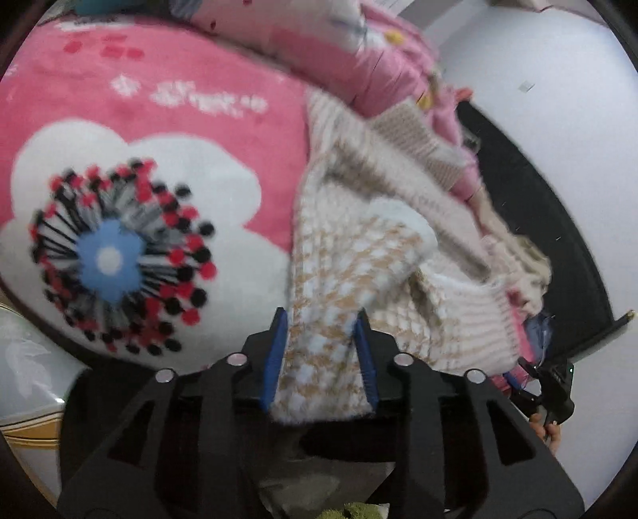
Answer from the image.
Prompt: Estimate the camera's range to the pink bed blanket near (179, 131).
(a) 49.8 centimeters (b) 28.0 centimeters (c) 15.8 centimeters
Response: (c) 15.8 centimeters

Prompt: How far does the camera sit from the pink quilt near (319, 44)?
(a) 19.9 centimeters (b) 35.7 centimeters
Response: (b) 35.7 centimeters

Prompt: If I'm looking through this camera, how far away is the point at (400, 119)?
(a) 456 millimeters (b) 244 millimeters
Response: (a) 456 millimeters

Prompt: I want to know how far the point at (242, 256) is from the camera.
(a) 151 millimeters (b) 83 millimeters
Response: (a) 151 millimeters

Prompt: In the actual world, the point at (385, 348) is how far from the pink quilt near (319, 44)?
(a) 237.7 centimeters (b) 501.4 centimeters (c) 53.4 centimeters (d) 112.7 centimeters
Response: (c) 53.4 centimeters

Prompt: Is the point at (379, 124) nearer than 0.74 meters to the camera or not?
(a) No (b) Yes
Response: (b) Yes

